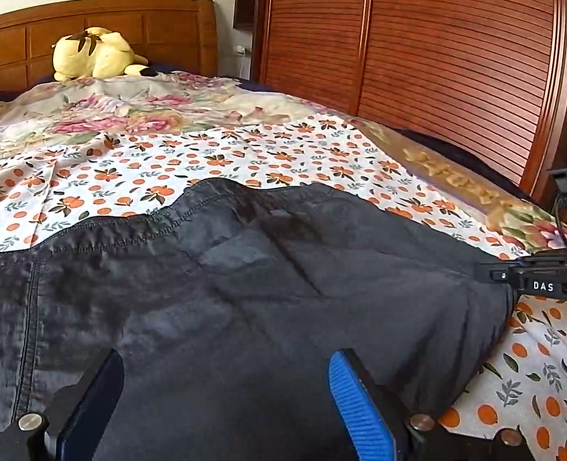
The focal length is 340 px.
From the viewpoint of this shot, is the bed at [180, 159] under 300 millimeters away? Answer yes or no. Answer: no
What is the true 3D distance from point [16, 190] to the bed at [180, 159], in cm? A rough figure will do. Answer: approximately 29 centimeters
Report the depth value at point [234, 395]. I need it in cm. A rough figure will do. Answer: approximately 16 centimeters
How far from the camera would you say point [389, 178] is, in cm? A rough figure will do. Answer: approximately 64 centimeters
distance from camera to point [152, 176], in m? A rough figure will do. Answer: approximately 0.51 meters
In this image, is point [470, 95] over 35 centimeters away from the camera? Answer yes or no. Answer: yes
